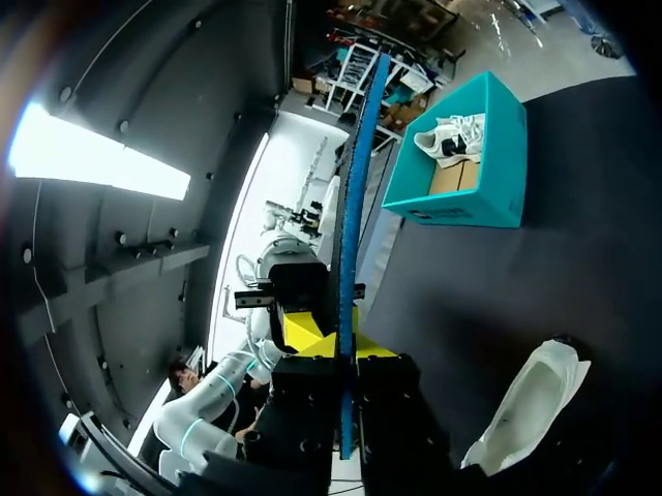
The spot at [189, 185] or the spot at [420, 240], which one's closer? Use a full sentence. Comparing how far the spot at [420, 240] and the spot at [189, 185] are from the camera, the nearer is the spot at [420, 240].
Length of the straight line joining the spot at [328, 95] and the spot at [166, 299]? Use a full sentence. The Euclidean distance from the spot at [328, 95] to the spot at [166, 299] measures 17.9 feet.
Check if the spot at [166, 299] is closer to camera than the spot at [468, 293]. (yes/no) no
How far away does the spot at [197, 262] sit from the point where this was shot? Use a full sentence. From the viewpoint of this photo, the spot at [197, 262] is 13.6 feet away.
does the camera sit more than 5 feet from the spot at [328, 95]
(yes/no) yes
Is the spot at [502, 381] at less than 0.32 feet from the camera? (yes/no) no
